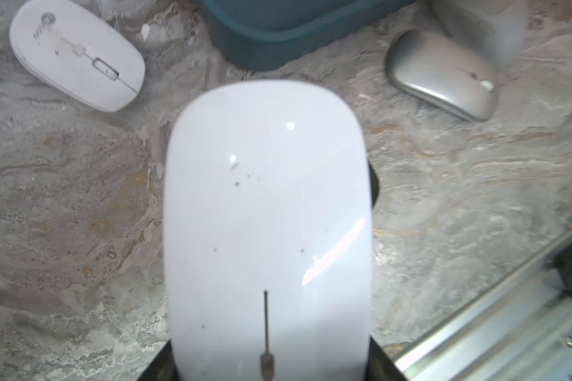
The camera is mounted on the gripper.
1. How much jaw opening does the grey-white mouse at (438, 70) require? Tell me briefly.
Width-wise, the grey-white mouse at (438, 70) comes in at 2.5in.
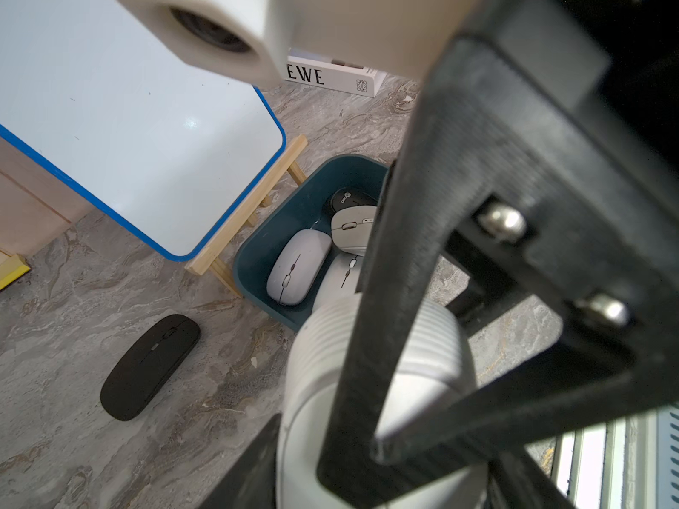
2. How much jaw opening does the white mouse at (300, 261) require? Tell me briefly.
Width-wise, the white mouse at (300, 261) comes in at 2.2in.
